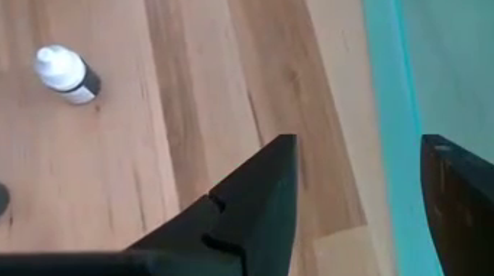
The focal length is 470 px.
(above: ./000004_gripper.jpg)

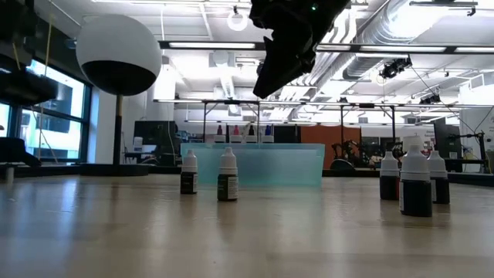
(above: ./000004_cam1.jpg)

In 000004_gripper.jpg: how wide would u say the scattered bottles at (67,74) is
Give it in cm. 2.0 cm
